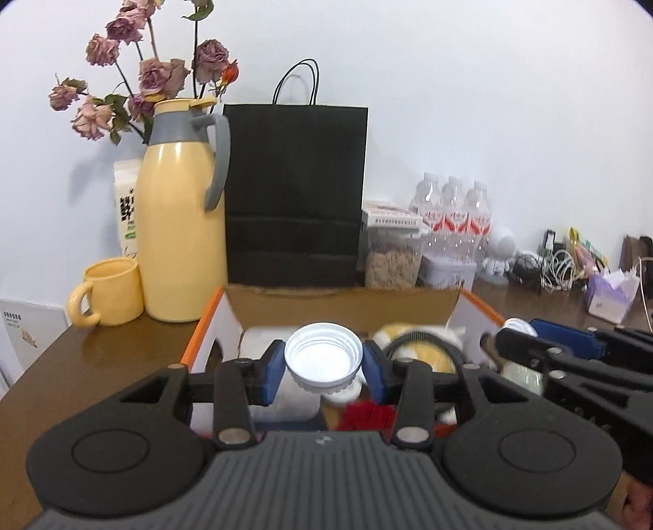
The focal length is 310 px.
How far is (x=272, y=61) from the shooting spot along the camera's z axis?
0.509m

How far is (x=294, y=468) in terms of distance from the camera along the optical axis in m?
0.049

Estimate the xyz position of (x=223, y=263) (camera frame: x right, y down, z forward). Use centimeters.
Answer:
(-15.2, -1.4, 43.7)

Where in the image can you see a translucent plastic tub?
(286, 391)

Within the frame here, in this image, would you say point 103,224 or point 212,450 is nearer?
point 212,450

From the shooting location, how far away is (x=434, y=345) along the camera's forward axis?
0.275 metres

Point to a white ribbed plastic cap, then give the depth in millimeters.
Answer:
(323, 361), 140 millimeters

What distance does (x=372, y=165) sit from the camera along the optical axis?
1.982ft

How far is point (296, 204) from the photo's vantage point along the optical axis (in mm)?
512

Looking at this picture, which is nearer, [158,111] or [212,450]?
[212,450]

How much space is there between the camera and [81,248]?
0.598 metres

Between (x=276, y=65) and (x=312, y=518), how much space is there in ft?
2.203

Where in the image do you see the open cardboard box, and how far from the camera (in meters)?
(343, 304), 0.386 meters

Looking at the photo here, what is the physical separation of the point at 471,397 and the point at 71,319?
45.1 cm

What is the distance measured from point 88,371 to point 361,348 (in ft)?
1.112

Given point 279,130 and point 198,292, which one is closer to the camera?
point 198,292

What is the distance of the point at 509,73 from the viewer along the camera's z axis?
0.533 metres

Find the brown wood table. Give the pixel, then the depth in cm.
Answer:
(82, 367), 27.2 cm

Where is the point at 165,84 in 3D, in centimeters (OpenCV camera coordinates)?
(-23.6, -27.7, 34.1)

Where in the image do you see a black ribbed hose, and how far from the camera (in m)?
(426, 338), 0.281 m

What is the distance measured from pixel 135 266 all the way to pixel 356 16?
0.650m

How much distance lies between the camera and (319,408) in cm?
24.0
